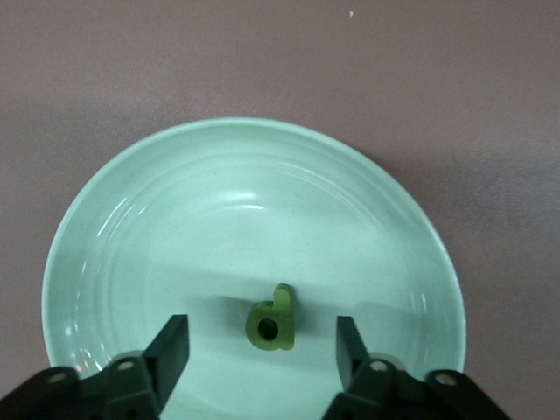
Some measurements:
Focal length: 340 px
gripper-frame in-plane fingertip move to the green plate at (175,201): left 4.4 centimetres and up 6.7 centimetres
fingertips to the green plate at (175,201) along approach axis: 1.3 centimetres
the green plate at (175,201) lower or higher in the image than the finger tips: higher
